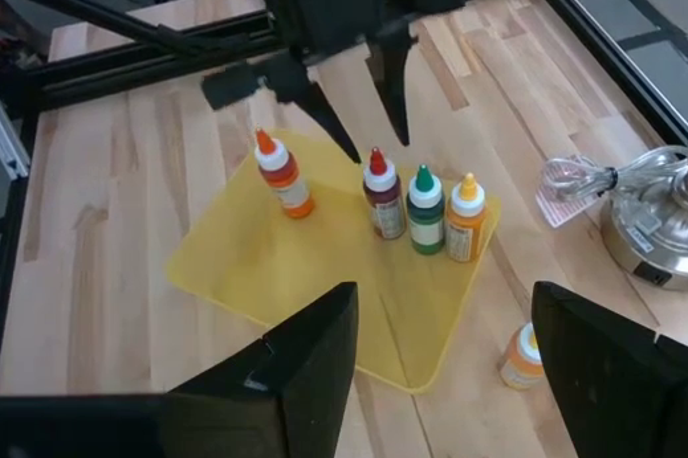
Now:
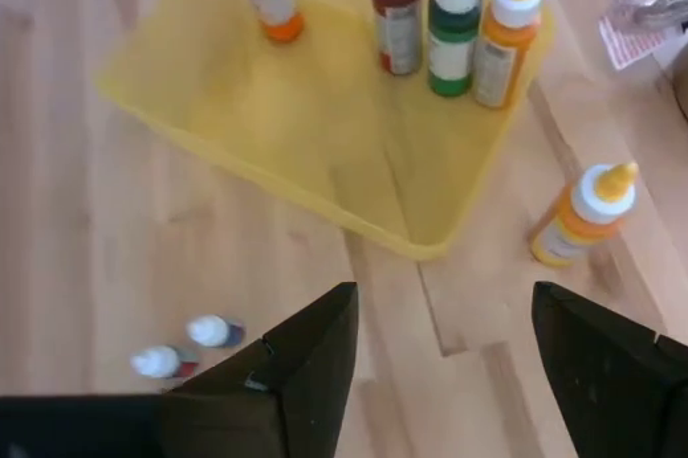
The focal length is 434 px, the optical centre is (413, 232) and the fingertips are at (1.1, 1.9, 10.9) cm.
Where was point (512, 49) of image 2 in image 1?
[469, 229]
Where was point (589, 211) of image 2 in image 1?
[529, 357]
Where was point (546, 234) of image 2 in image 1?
[508, 367]
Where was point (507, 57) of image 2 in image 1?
[466, 233]
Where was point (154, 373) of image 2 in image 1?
out of view
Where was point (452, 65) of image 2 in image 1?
[428, 236]
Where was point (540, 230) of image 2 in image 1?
[505, 361]
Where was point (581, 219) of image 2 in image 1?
[525, 361]
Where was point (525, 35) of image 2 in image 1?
[477, 220]
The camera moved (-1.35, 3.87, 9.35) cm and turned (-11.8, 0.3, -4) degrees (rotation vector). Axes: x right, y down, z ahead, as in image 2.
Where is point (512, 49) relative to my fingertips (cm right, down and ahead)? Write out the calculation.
Same point in image 1: (469, 229)
Lens distortion: small
Without the rotation = (469, 229) rotated by (11.8, -0.3, 4) degrees = (471, 142)
Parallax in y = 142 - 49 = 93 px
Pixels from centre = 142 - 232 = -90 px
Depth = (focal length * move down - pixels from centre * move ahead) / parallax = (434 * 3.87 - (-90) * 9.35) / 93 = (1679.58 - (-841.5)) / 93 = 2521.08 / 93 = 27.1 cm
Right of the camera = (x - centre x) * depth / focal length = (512 - 413) * 27.1 / 434 = 6.2 cm
Down from the camera = (y - centre y) * depth / focal length = (49 - 232) * 27.1 / 434 = -11.4 cm
Offset = (right, down, depth) - fingertips = (6.2, -11.4, 27.1) - (1.1, 1.9, 10.9) = (5.1, -13.3, 16.2) cm
Between the fingers? no
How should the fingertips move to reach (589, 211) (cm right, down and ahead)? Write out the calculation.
Same point in image 1: (529, 357)
Lens distortion: small
Without the rotation = (529, 357) rotated by (11.8, -0.3, 4) degrees = (517, 272)
Parallax in x = 517 - 589 = -72 px
Pixels from centre = 517 - 413 = 104 px
Depth = (focal length * move right - pixels from centre * move ahead) / parallax = (434 * (-1.35) - 104 * 9.35) / (-72) = (-585.9 - 972.4) / (-72) = -1558.3 / (-72) = 21.6 cm
Right of the camera = (x - centre x) * depth / focal length = (589 - 413) * 21.6 / 434 = 8.8 cm
Down from the camera = (y - centre y) * depth / focal length = (211 - 232) * 21.6 / 434 = -1.0 cm
Offset = (right, down, depth) - fingertips = (8.8, -1.0, 21.6) - (1.1, 1.9, 10.9) = (7.7, -2.9, 10.7) cm
Between the fingers? no
